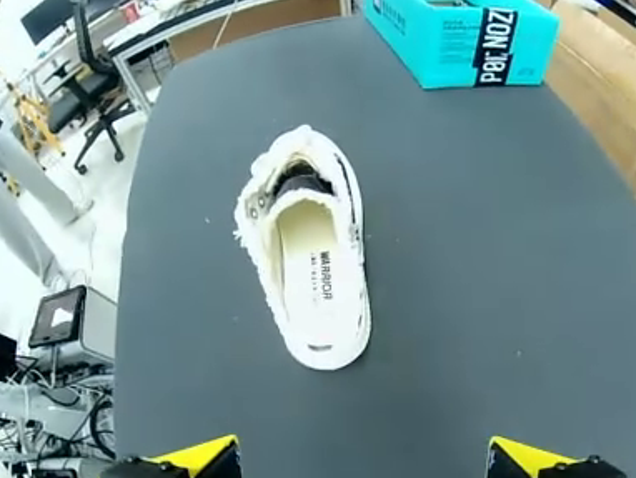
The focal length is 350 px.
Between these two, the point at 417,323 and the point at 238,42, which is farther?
the point at 238,42

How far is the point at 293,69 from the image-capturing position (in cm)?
57.1

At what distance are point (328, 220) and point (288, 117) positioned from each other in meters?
0.23

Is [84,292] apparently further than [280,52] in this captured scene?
Yes

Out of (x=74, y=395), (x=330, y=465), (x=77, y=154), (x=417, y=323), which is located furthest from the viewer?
(x=77, y=154)

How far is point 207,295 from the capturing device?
1.157 feet

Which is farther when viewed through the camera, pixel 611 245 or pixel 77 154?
pixel 77 154

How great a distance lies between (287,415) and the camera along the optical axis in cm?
27.5

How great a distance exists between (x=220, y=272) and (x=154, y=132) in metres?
0.35

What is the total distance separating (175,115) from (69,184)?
1.72 m

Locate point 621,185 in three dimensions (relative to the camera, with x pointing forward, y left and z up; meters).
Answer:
(0.353, -0.417, 0.102)

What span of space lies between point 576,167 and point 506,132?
0.358 ft

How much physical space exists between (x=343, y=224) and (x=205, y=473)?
21.7 cm

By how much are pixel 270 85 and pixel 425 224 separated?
369 mm

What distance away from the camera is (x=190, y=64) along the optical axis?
0.68 meters

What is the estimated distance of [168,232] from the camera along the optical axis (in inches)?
16.21

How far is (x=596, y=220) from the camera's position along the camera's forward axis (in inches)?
12.95

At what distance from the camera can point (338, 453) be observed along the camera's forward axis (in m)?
0.25

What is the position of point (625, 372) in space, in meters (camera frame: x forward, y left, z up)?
(0.232, -0.309, -0.118)

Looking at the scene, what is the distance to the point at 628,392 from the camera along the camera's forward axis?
0.22 meters

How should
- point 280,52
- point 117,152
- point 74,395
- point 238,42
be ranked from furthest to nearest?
point 117,152 > point 74,395 > point 238,42 > point 280,52

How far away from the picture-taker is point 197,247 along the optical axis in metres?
0.39

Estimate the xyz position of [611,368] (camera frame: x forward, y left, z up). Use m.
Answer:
(0.238, -0.290, -0.114)
